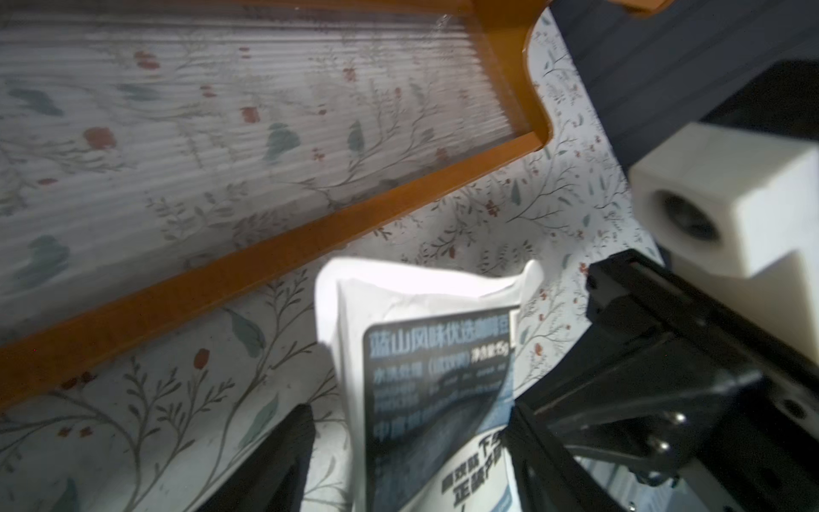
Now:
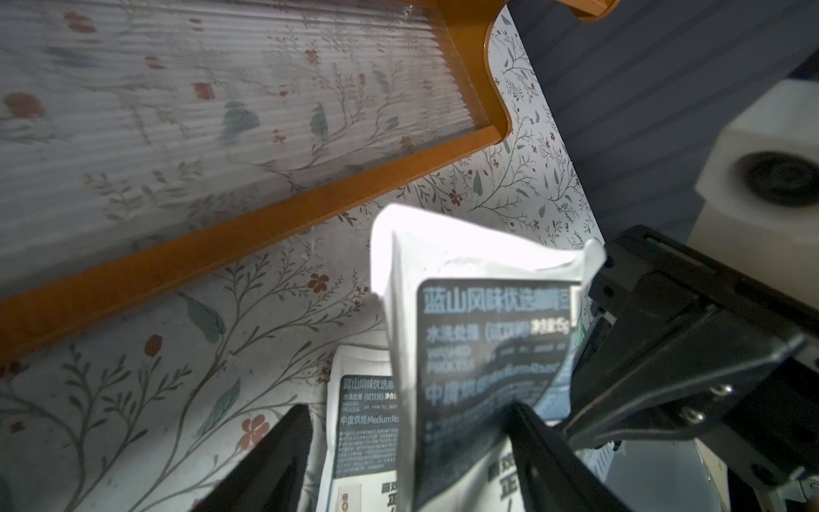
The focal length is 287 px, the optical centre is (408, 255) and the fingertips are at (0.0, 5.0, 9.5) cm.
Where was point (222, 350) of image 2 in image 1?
[262, 364]
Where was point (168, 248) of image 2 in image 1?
[216, 266]
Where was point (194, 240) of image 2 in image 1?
[238, 259]
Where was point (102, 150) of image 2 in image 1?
[162, 175]
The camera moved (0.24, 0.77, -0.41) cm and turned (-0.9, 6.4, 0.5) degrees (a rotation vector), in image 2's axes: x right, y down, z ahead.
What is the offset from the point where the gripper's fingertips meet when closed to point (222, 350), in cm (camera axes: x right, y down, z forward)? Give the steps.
Match in image 1: (262, 364)
Lens distortion: small
With the camera's turn undone = (262, 364) rotated by (0.9, -6.4, -0.5) degrees = (221, 367)
Shift in y = 367 − 350 = 17 px
Pixels from centre = 367 − 255 = 112 px
Depth = (focal length × move down − pixels from centre × move ahead) / shift = (287 × 0.77 − 112 × (-0.41)) / 17 = (220.99 − (-45.92)) / 17 = 266.91 / 17 = 15.7 cm
Right of the camera ≈ -10.2 cm
Down from the camera ≈ 4.9 cm
Offset = (right, down, depth) − fingertips = (-10.2, 4.9, 15.7) − (0.0, 5.0, 9.5) = (-10.2, -0.1, 6.2) cm
Between the fingers? no
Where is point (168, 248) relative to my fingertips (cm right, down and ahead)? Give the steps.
Match in image 1: (216, 266)
Lens distortion: small
With the camera's turn undone = (216, 266) rotated by (0.9, -6.4, -0.5) degrees = (166, 264)
Shift in y = 264 − 248 = 16 px
Pixels from centre = 264 − 255 = 9 px
Depth = (focal length × move down − pixels from centre × move ahead) / shift = (287 × 0.77 − 9 × (-0.41)) / 16 = (220.99 − (-3.69)) / 16 = 224.68 / 16 = 14.0 cm
Right of the camera = (x − centre x) × depth / focal length = (168 − 408) × 14.0 / 287 = -11.7 cm
Down from the camera = (y − centre y) × depth / focal length = (248 − 255) × 14.0 / 287 = -0.3 cm
Offset = (right, down, depth) − fingertips = (-11.7, -0.3, 14.0) − (0.0, 5.0, 9.5) = (-11.7, -5.3, 4.5) cm
Between the fingers? no
